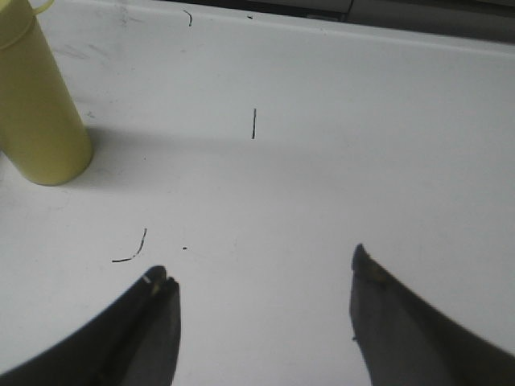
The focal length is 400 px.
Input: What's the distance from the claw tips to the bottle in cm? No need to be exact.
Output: About 25 cm.
